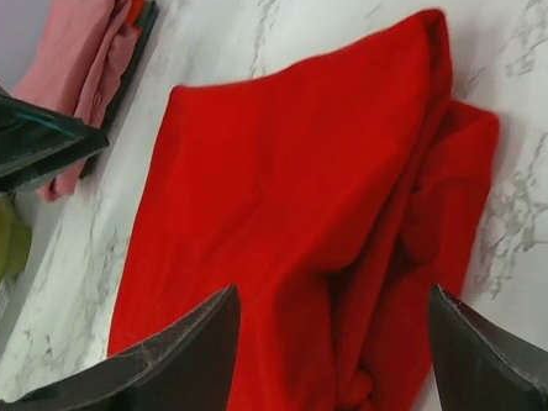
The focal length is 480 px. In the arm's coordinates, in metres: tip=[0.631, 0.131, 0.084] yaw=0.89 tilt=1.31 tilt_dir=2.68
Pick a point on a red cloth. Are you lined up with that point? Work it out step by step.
Red cloth: pixel (322, 184)
Going straight down, the gripper lands at: (424, 327)
Gap right in the image ≈ -0.034 m
Gap up in the image ≈ 0.065 m
Image right, in the arm's axes = (cos(yaw), sin(yaw)) = (cos(0.89), sin(0.89)) = (0.629, 0.777)
Image up, in the arm's axes = (-sin(yaw), cos(yaw)) = (-0.777, 0.629)
Move = gap right * image right + gap up * image up = -0.034 * (0.629, 0.777) + 0.065 * (-0.777, 0.629) = (-0.072, 0.014) m
Target = tip + move = (0.631, 0.131) + (-0.072, 0.014) = (0.559, 0.145) m
Length of the move = sqrt((-0.072)^2 + 0.014^2) = 0.073 m
Lined up (within 0.02 m)? 0.073 >= 0.02, so no
